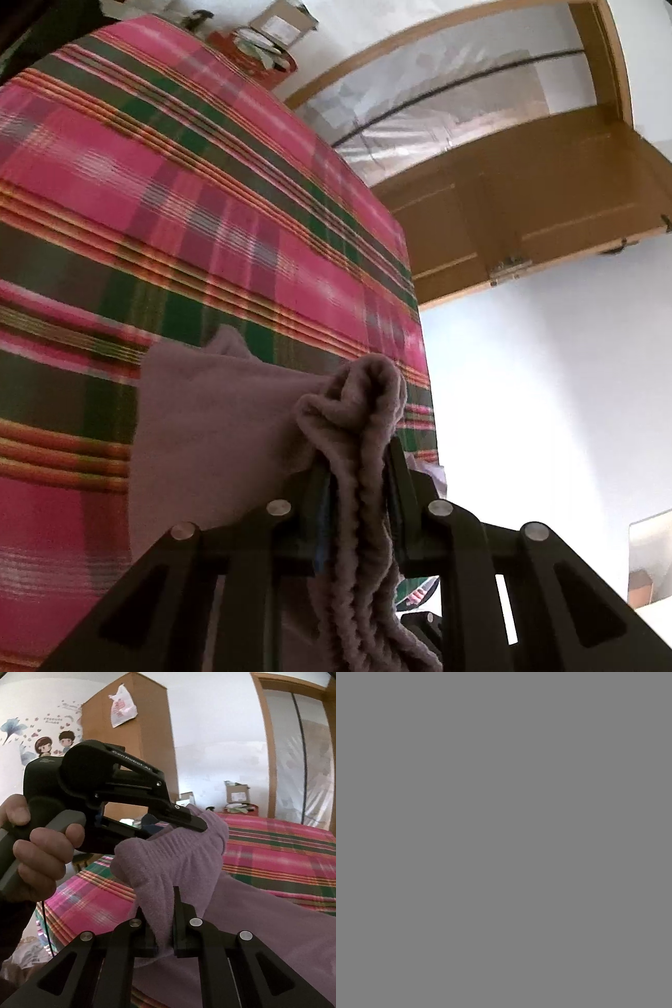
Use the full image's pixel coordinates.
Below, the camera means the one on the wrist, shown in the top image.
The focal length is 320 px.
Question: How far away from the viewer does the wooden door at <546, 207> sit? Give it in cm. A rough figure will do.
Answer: 103 cm

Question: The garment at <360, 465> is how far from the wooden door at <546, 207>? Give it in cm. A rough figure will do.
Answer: 140 cm

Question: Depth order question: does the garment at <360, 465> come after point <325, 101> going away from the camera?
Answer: no

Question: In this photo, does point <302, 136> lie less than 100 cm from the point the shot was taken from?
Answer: yes

